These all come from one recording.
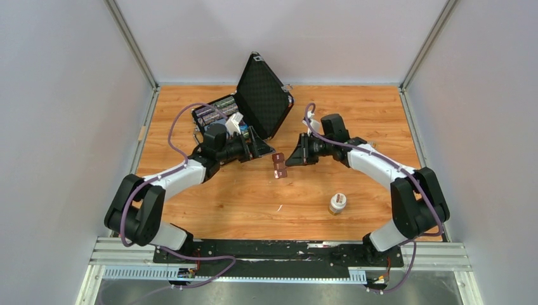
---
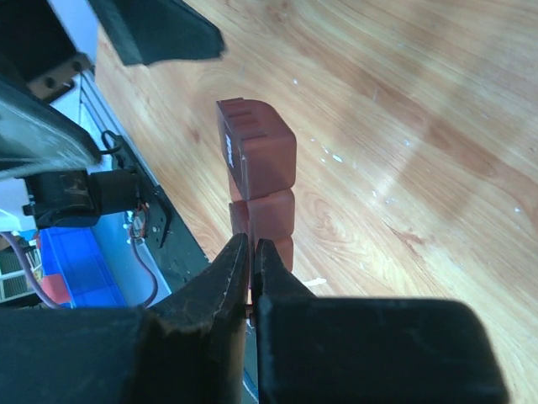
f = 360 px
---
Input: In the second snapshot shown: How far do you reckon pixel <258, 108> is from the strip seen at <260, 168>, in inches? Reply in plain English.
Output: Measured in 3D, the distance from pixel <258, 108> to the strip seen at <260, 168> is 1.1 inches.
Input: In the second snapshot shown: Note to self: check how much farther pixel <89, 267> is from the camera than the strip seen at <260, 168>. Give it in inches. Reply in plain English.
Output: The distance from the camera to pixel <89, 267> exceeds that to the strip seen at <260, 168> by 23.1 inches.
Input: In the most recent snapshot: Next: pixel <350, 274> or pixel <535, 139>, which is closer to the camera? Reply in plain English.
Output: Comparing how far pixel <350, 274> and pixel <535, 139> are from the camera, the nearer is pixel <535, 139>.
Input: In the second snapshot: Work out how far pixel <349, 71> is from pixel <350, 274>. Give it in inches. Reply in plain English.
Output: Pixel <350, 274> lies at a distance from pixel <349, 71> of about 5.6 inches.
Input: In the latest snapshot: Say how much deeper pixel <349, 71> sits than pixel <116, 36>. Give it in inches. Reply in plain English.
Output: The depth of pixel <349, 71> exceeds that of pixel <116, 36> by 1.6 inches.
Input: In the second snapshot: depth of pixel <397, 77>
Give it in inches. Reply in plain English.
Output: Pixel <397, 77> has a depth from the camera of 8.5 inches.
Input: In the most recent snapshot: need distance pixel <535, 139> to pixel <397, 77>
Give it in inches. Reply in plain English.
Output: The Euclidean distance from pixel <535, 139> to pixel <397, 77> measures 3.2 inches.
